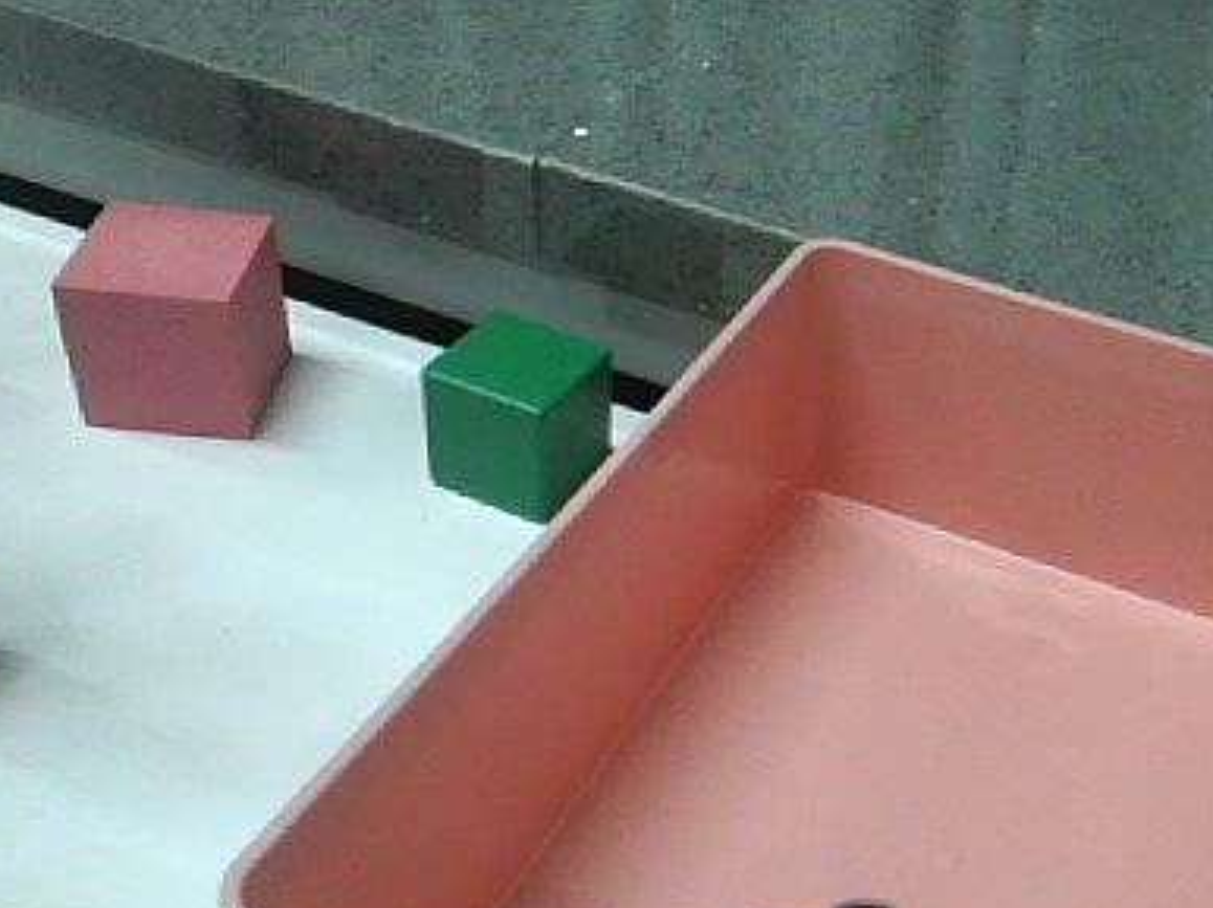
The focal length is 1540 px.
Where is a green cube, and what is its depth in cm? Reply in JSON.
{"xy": [516, 397], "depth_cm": 52.8}
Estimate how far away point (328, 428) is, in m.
0.582
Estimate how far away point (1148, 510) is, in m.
0.531
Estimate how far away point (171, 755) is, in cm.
45.9
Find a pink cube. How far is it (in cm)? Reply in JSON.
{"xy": [168, 300], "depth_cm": 53.3}
